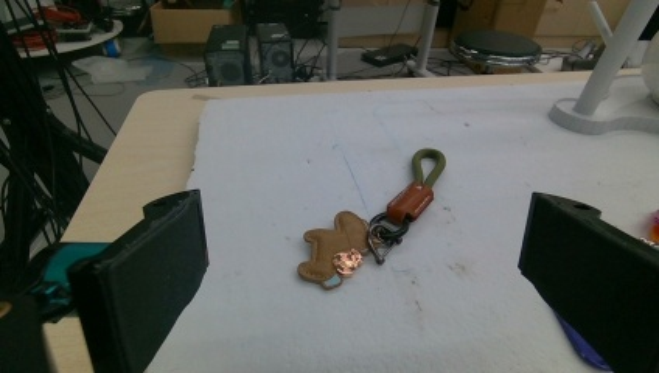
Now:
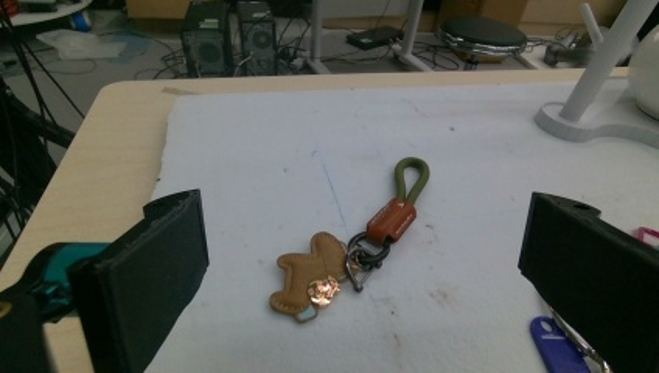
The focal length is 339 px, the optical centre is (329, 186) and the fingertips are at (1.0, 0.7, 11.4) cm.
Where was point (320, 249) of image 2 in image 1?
[344, 225]
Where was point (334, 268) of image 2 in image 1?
[357, 242]
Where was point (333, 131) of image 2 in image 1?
[352, 127]
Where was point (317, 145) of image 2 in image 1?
[338, 139]
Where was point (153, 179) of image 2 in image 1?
[187, 170]
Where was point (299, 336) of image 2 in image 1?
[325, 301]
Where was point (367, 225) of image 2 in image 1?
[387, 206]
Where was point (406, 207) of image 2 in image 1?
[424, 189]
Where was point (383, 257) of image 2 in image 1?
[403, 232]
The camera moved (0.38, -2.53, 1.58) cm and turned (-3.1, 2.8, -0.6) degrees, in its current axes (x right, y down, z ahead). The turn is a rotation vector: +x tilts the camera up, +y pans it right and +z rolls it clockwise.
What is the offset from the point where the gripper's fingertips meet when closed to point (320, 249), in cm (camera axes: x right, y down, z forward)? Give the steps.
Match in image 1: (344, 225)
Lens distortion: small
With the camera's turn undone = (344, 225) rotated by (3.1, -2.8, 0.6) degrees = (327, 207)
Parallax in y = 207 − 249 = -42 px
Pixels from centre = 207 − 186 = 21 px
Depth = (focal length × move down − pixels from centre × move ahead) ÷ parallax = (339 × (-2.53) − 21 × 1.58) ÷ (-42) = (-857.67 − 33.18) ÷ (-42) = -890.85 ÷ (-42) = 21.2 cm
Right of the camera = (x − centre x) × depth ÷ focal length = (320 − 329) × 21.2 ÷ 339 = -0.6 cm
Down from the camera = (y − centre y) × depth ÷ focal length = (249 − 186) × 21.2 ÷ 339 = 3.9 cm
Offset = (right, down, depth) − fingertips = (-0.6, 3.9, 21.2) − (1.0, 0.7, 11.4) = (-1.6, 3.2, 9.8) cm
Is that point where the fingertips would close? no
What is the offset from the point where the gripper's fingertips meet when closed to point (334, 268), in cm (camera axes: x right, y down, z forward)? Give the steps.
Match in image 1: (357, 242)
Lens distortion: small
With the camera's turn undone = (357, 242) rotated by (3.1, -2.8, 0.6) degrees = (340, 223)
Parallax in y = 223 − 268 = -45 px
Pixels from centre = 223 − 186 = 37 px
Depth = (focal length × move down − pixels from centre × move ahead) ÷ parallax = (339 × (-2.53) − 37 × 1.58) ÷ (-45) = (-857.67 − 58.46) ÷ (-45) = -916.13 ÷ (-45) = 20.4 cm
Right of the camera = (x − centre x) × depth ÷ focal length = (334 − 329) × 20.4 ÷ 339 = 0.3 cm
Down from the camera = (y − centre y) × depth ÷ focal length = (268 − 186) × 20.4 ÷ 339 = 4.9 cm
Offset = (right, down, depth) − fingertips = (0.3, 4.9, 20.4) − (1.0, 0.7, 11.4) = (-0.7, 4.2, 9.0) cm
Is that point where the fingertips would close? no
